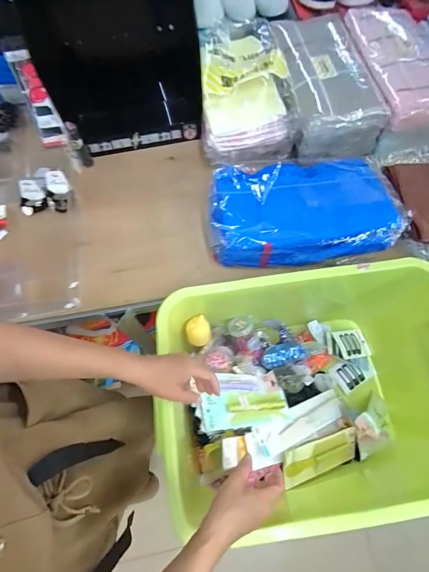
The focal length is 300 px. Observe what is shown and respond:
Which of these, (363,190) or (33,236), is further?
(33,236)

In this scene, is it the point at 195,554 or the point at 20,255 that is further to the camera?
the point at 20,255

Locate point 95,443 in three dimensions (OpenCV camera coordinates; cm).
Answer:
(-17.5, 23.2, 44.7)

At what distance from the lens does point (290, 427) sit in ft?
1.944

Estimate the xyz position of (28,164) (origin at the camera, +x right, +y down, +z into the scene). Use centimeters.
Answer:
(-43.7, -28.5, 71.4)

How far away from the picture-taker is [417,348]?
2.487 feet

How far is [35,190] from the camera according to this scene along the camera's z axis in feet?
2.132

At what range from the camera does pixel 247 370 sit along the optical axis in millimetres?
636

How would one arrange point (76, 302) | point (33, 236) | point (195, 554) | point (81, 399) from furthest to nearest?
point (33, 236)
point (76, 302)
point (81, 399)
point (195, 554)

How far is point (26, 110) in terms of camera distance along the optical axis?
0.767 meters

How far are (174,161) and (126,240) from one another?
22.7cm

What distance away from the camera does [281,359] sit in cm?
66.6

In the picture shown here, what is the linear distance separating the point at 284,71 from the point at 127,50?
40.4cm

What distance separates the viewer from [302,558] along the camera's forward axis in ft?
2.925

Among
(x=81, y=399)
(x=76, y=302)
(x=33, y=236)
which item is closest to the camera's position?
(x=81, y=399)

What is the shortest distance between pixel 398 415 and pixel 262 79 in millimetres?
834

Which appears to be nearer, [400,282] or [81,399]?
[81,399]

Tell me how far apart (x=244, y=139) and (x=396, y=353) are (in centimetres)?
65.5

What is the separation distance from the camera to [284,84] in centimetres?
64.1

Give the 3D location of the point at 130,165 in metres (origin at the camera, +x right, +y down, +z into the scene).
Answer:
(-0.200, -0.287, 0.721)

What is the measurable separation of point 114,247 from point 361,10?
78.9cm

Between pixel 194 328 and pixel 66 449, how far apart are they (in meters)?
0.313

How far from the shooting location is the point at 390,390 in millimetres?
779
